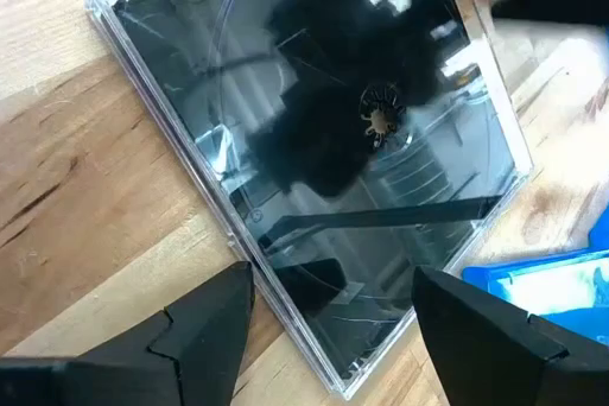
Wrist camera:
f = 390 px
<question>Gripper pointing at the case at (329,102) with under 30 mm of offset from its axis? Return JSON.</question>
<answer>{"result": false}</answer>
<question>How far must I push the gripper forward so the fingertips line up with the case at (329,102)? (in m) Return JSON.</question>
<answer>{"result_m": 0.036}</answer>
